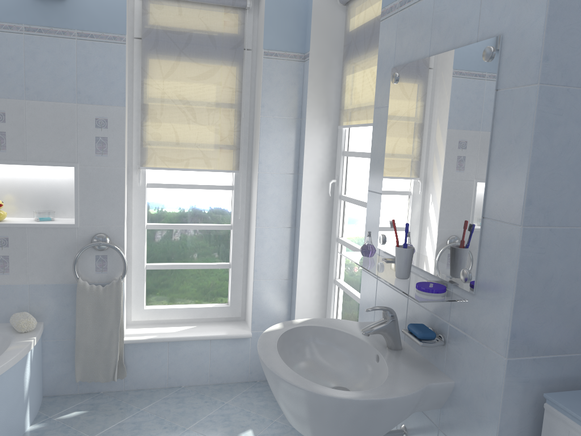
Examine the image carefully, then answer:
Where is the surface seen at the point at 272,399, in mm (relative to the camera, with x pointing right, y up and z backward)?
(-110, -1083, -2997)

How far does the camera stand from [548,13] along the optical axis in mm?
1138

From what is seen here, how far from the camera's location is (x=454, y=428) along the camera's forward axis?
1460mm

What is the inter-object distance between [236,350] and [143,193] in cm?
113

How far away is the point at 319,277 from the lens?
3123 mm

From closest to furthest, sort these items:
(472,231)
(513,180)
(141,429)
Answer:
(513,180) < (472,231) < (141,429)

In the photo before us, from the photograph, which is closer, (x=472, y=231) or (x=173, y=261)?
(x=472, y=231)

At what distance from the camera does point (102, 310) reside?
2.84 meters

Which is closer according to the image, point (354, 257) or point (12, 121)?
point (354, 257)

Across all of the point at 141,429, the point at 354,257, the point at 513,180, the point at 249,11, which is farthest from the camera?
the point at 249,11

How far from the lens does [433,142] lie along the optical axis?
1.58m

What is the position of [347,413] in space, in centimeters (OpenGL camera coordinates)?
(15, -52, -135)

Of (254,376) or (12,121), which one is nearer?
(12,121)

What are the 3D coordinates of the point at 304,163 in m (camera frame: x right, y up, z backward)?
(0.09, 0.32, -2.99)

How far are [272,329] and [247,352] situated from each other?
146 centimetres

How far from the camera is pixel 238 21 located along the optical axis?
3034mm

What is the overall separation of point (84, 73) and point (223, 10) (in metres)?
0.90

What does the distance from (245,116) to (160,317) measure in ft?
4.51

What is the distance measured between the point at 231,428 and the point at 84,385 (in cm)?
94

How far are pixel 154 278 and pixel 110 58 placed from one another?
1.33 meters

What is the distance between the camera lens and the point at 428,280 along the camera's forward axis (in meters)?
1.55

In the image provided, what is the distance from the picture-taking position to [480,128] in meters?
1.35

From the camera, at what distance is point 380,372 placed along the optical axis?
64.0 inches
